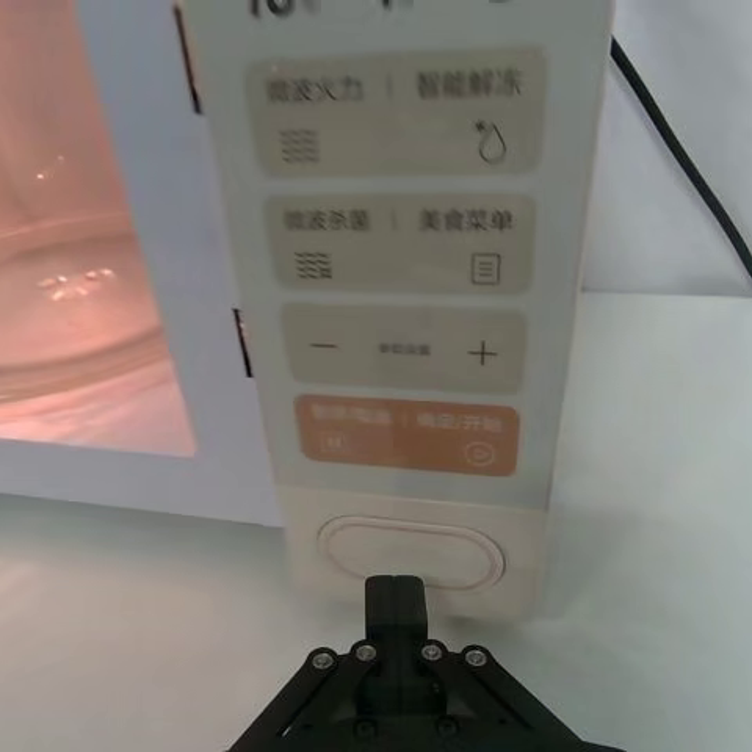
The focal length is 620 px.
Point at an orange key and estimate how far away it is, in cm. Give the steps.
Location: (404, 439)
Edge pixels: (298, 428), (517, 442)
Apparent size = √((517 − 298)² + (442 − 428)²) = 219 px
Real size ≈ 5.8 cm
Depth = focal length × real size / apparent size = 620 × 5.8 / 219 = 16.4 cm
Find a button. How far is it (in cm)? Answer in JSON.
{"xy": [408, 552], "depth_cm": 18.7}
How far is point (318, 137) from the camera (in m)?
0.125
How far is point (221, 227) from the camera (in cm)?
14.1
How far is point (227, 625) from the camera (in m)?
0.220
